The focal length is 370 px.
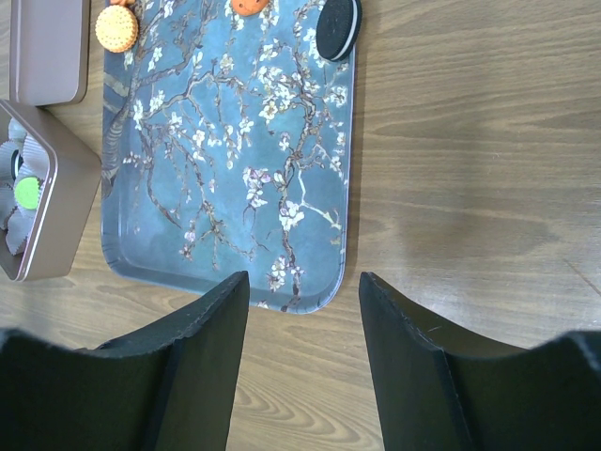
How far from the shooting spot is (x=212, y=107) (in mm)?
349

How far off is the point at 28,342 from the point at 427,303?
0.848 feet

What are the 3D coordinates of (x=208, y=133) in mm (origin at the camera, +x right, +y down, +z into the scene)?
(-93, -91, 354)

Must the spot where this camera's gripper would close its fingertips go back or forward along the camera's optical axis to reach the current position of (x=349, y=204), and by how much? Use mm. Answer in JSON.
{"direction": "forward", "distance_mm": 141}

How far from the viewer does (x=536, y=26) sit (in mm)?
227

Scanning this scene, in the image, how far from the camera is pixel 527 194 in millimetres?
232

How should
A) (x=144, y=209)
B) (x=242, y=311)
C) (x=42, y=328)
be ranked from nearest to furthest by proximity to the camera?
(x=242, y=311) → (x=144, y=209) → (x=42, y=328)

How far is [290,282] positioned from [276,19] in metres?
0.225

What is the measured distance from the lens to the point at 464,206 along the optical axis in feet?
0.821

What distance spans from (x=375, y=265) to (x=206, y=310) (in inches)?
7.89

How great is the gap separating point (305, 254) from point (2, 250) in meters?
0.459

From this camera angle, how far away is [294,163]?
1.012 ft

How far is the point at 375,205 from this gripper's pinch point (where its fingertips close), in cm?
14.7

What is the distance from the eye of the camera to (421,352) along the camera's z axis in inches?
2.73

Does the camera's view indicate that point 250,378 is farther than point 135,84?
No

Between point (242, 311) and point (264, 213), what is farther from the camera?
point (264, 213)

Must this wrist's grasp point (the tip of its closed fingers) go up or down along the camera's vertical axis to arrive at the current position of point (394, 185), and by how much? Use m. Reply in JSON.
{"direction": "up", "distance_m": 0.049}

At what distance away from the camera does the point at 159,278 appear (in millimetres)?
385

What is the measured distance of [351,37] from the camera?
25.4 cm

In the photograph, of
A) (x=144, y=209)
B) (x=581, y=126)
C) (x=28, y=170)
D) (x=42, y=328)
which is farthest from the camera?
(x=42, y=328)

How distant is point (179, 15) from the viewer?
369mm

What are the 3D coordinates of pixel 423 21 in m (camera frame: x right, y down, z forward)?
(0.085, -0.148, 0.260)

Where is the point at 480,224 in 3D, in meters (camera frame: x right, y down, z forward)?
(0.118, -0.003, 0.246)

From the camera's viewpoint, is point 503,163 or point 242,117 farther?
point 242,117

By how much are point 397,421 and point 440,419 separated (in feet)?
0.089

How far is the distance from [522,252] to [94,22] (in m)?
0.535

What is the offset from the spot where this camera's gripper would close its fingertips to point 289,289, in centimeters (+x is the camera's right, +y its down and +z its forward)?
(-1.2, 3.6, 16.6)
